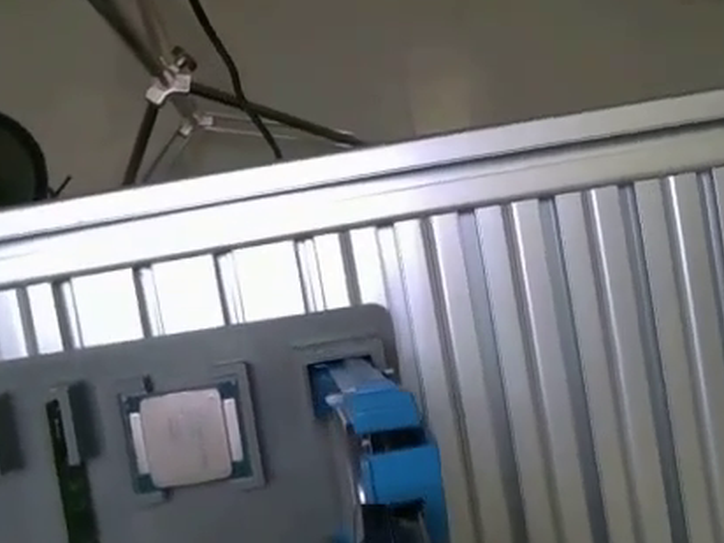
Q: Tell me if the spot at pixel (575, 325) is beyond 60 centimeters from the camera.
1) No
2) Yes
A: 1
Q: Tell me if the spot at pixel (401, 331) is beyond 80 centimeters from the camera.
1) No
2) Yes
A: 1
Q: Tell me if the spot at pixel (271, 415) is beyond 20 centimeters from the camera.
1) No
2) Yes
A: 2
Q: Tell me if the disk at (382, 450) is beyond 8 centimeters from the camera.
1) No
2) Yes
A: 2
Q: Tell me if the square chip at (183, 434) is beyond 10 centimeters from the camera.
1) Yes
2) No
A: 1
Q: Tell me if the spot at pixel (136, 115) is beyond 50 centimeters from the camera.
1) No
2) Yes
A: 2
